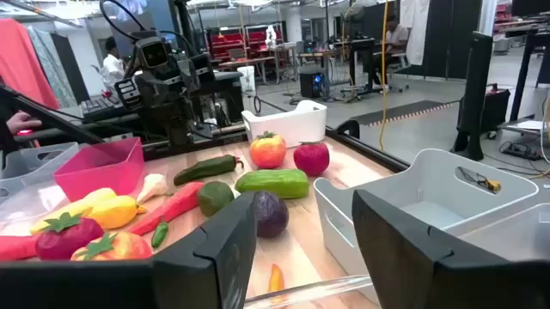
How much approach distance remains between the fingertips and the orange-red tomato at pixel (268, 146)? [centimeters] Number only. 42.3
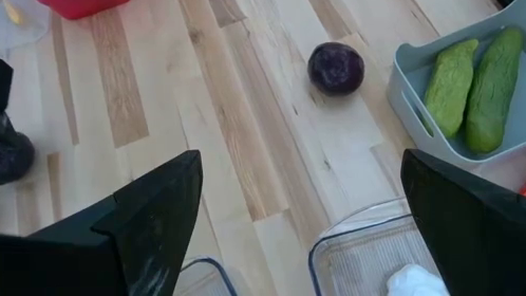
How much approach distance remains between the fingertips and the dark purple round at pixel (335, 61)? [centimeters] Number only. 28.2
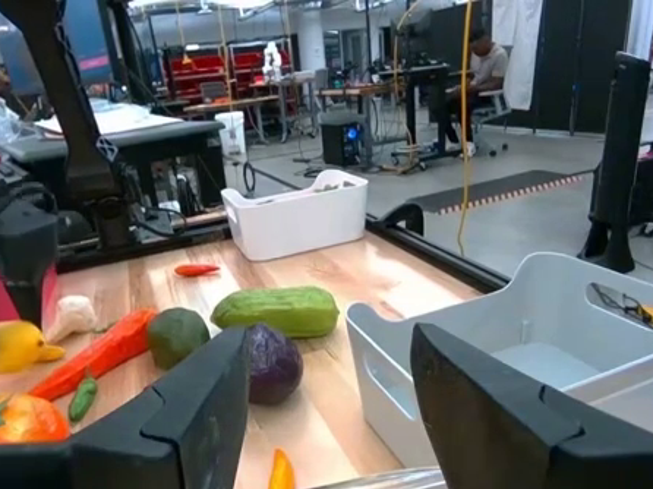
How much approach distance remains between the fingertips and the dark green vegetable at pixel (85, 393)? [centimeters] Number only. 24.0
